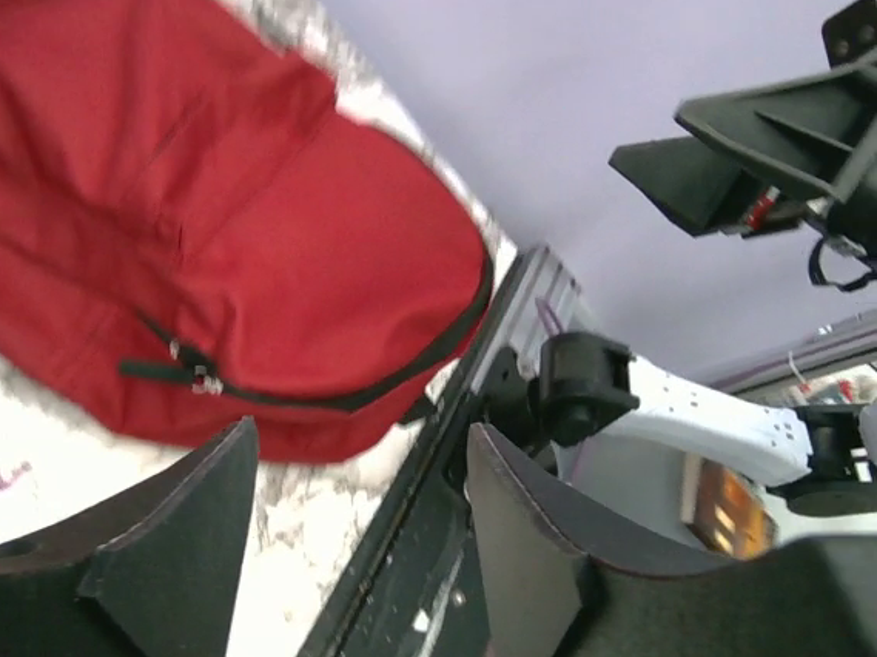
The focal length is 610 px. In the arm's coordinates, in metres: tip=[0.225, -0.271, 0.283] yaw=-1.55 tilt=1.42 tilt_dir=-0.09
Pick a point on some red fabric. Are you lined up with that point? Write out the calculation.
Red fabric: pixel (108, 153)
Spot straight below the gripper: (79, 581)
Offset right in the picture: about -0.059 m (measured parallel to the ground, though from here the point appears right of the landing spot)
Offset up in the picture: about 0.215 m
Picture right, in the arm's axes = (cos(yaw), sin(yaw)) = (cos(-1.55), sin(-1.55)) = (0.021, -1.000)
Picture up, in the arm's axes = (-sin(yaw), cos(yaw)) = (1.000, 0.021)
Move = offset right * picture right + offset up * picture up = -0.059 * (0.021, -1.000) + 0.215 * (1.000, 0.021) = (0.214, 0.064) m
Goal = tip + move = (0.225, -0.271) + (0.214, 0.064) = (0.439, -0.207) m
Length of the move = sqrt(0.214^2 + 0.064^2) = 0.223 m
Lined up (within 0.02 m)? 0.223 >= 0.02, so no
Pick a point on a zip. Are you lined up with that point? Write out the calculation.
Zip: pixel (193, 369)
Spot straight below the gripper: (79, 581)
Offset right in the picture: about 0.017 m
Offset up in the picture: about 0.108 m
Picture right, in the arm's axes = (cos(yaw), sin(yaw)) = (cos(-1.55), sin(-1.55)) = (0.021, -1.000)
Picture up, in the arm's axes = (-sin(yaw), cos(yaw)) = (1.000, 0.021)
Move = offset right * picture right + offset up * picture up = 0.017 * (0.021, -1.000) + 0.108 * (1.000, 0.021) = (0.108, -0.015) m
Goal = tip + move = (0.225, -0.271) + (0.108, -0.015) = (0.333, -0.286) m
Length of the move = sqrt(0.108^2 + (-0.015)^2) = 0.109 m
Lined up (within 0.02 m)? 0.109 >= 0.02, so no
